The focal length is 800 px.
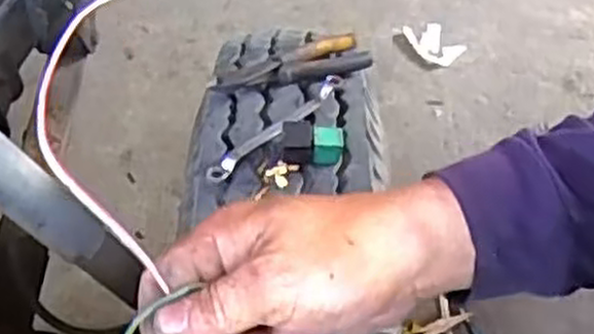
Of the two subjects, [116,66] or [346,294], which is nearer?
[346,294]

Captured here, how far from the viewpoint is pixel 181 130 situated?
5.036 feet

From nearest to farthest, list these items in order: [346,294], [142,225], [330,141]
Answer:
[346,294], [330,141], [142,225]

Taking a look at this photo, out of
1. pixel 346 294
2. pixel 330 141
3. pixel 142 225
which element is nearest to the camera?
pixel 346 294

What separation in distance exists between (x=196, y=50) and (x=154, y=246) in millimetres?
427

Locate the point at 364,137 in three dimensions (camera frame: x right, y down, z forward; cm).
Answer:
(6.1, -2.8, 73.5)

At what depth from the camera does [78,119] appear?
4.962 ft

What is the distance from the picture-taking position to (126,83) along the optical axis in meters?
1.60

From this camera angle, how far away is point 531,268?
374 millimetres

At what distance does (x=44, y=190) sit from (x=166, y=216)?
2.197 feet

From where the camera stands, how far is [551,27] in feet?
5.58

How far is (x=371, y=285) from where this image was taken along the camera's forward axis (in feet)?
1.12

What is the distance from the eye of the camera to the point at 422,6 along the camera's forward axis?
173.9 centimetres

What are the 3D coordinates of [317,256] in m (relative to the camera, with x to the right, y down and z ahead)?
(0.008, 0.037, 0.341)

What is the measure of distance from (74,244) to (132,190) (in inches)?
24.12

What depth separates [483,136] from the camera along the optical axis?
1.57m

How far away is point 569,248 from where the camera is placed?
0.37 metres

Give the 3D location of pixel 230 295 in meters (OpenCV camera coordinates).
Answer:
(-0.029, 0.055, 0.349)

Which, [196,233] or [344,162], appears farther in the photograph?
[344,162]

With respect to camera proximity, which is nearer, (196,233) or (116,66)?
(196,233)

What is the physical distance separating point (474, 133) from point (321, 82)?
86.2 cm

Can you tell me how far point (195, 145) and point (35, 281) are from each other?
27.1cm

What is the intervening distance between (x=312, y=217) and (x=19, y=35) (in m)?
0.83
